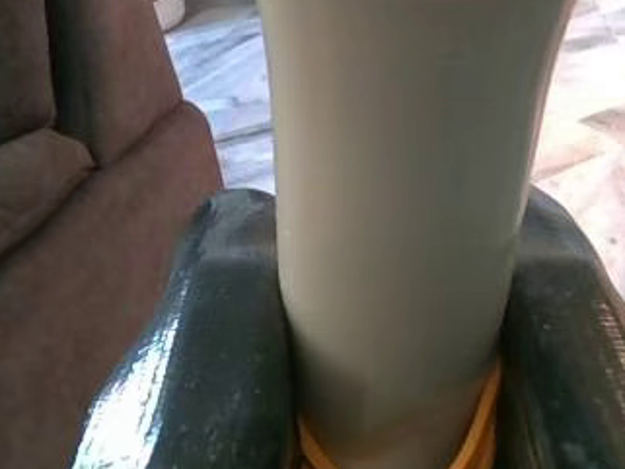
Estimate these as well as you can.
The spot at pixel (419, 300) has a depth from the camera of 62 mm.
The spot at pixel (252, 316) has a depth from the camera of 65 mm.
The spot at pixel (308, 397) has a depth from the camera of 70 mm.
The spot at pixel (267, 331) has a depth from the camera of 64 mm.
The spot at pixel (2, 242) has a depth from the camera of 820 mm.
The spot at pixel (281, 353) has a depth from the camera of 65 mm.
